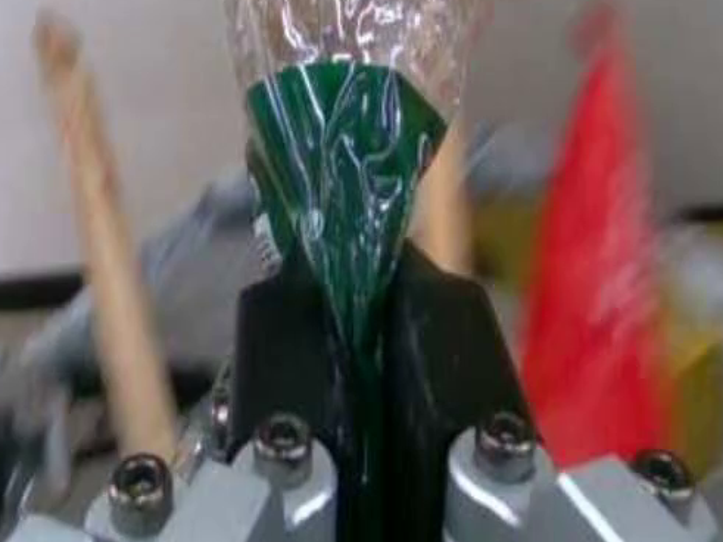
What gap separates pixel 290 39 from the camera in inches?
4.98

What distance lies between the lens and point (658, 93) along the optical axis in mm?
902

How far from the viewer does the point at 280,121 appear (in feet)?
0.409

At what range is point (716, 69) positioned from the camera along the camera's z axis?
88.5cm

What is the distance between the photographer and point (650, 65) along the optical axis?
0.892m
